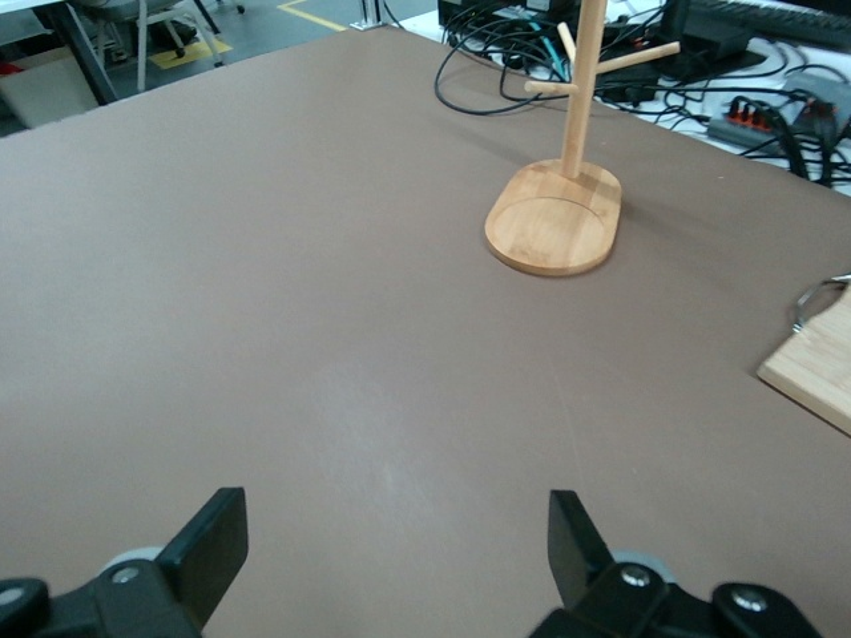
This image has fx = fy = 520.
(1) Give the end-effector-frame move to the cutting board near (811, 366), all three parts. Roughly is fine.
Solution: 31 cm right, 1 cm up and 24 cm forward
